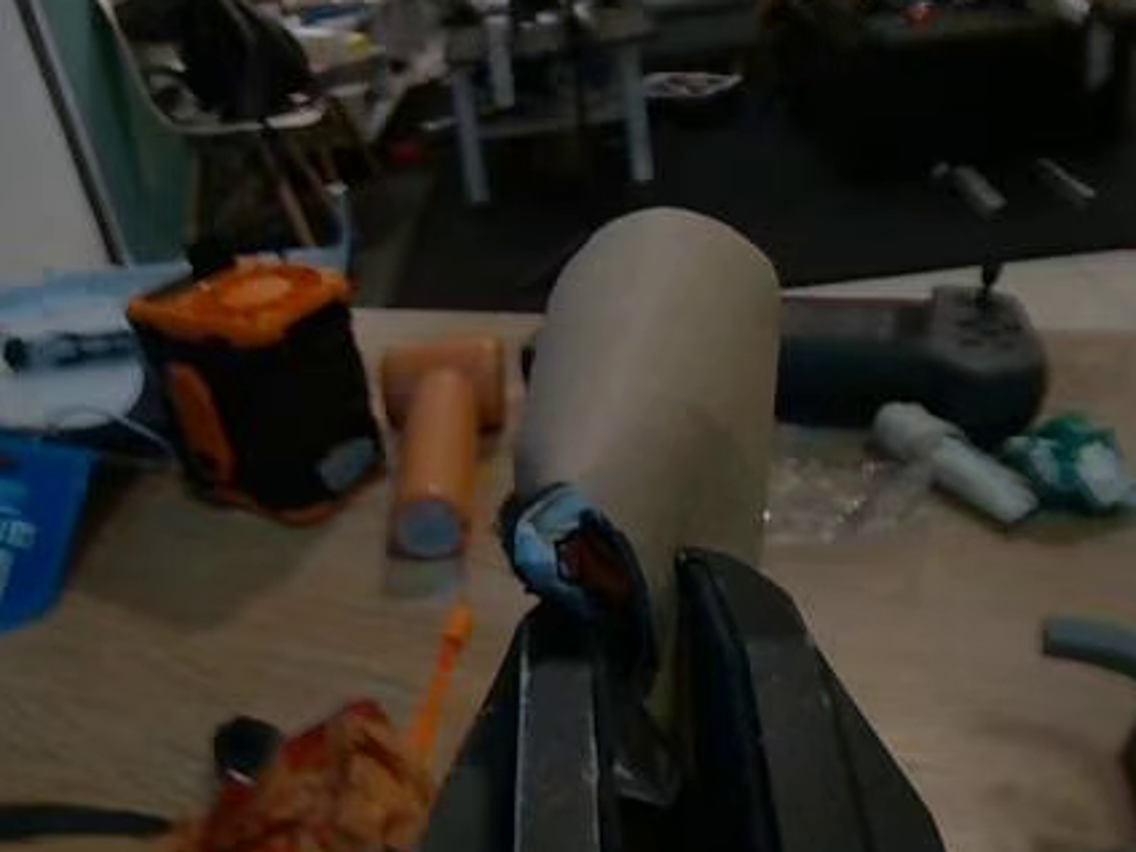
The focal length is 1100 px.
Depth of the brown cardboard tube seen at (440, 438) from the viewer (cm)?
Roughly 41.7 cm

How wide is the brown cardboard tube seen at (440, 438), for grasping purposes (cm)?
Roughly 2.6 cm

